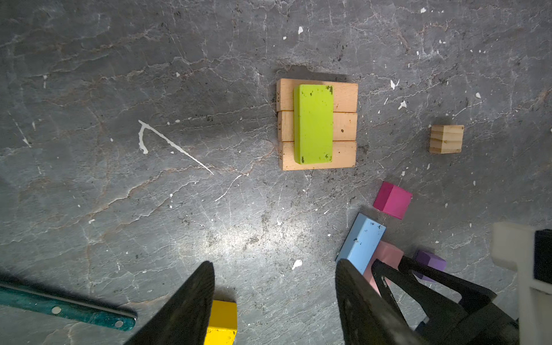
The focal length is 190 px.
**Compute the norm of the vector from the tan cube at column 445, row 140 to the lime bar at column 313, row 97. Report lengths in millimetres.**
Roughly 171 mm

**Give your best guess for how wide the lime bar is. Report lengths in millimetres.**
Roughly 33 mm

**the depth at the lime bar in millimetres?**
Roughly 157 mm

